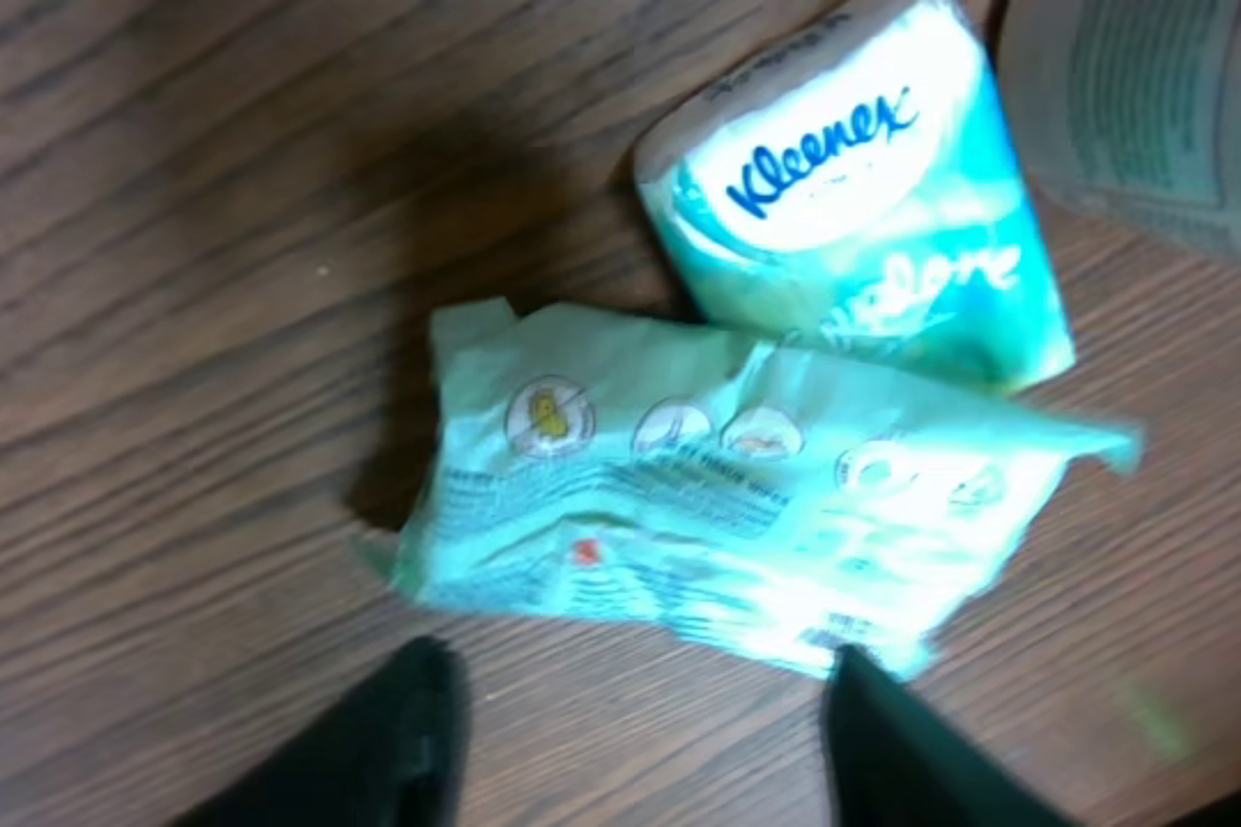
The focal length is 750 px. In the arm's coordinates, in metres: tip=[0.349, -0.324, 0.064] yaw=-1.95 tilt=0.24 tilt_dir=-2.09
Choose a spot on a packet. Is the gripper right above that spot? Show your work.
Packet: at (729, 485)
Where the gripper would land: (584, 526)
Error right in the image ≈ 0.023 m
Error up in the image ≈ 0.008 m
Image right, in the arm's axes = (cos(yaw), sin(yaw)) = (cos(-1.95), sin(-1.95)) = (-0.370, -0.929)
Image up, in the arm's axes = (-sin(yaw), cos(yaw)) = (0.929, -0.370)
Move = error right × image right + error up × image up = 0.023 × (-0.370, -0.929) + 0.008 × (0.929, -0.370) = (-0.001, -0.024) m
Goal = tip + move = (0.349, -0.324) + (-0.001, -0.024) = (0.348, -0.348) m
Distance to move = √((-0.001)² + (-0.024)²) = 0.024 m
Lined up (within 0.02 m)? 0.024 ≥ 0.02, so no
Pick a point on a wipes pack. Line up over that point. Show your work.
Wipes pack: at (835, 196)
Where the gripper would land: (584, 526)
Error right in the image ≈ 0.042 m
Error up in the image ≈ 0.050 m
Image right, in the arm's axes = (cos(yaw), sin(yaw)) = (cos(-1.95), sin(-1.95)) = (-0.370, -0.929)
Image up, in the arm's axes = (-sin(yaw), cos(yaw)) = (0.929, -0.370)
Move = error right × image right + error up × image up = 0.042 × (-0.370, -0.929) + 0.050 × (0.929, -0.370) = (0.031, -0.058) m
Goal = tip + move = (0.349, -0.324) + (0.031, -0.058) = (0.380, -0.382) m
Distance to move = √(0.031² + (-0.058)²) = 0.066 m
Lined up to begin with (within 0.02 m)? 0.066 ≥ 0.02, so no
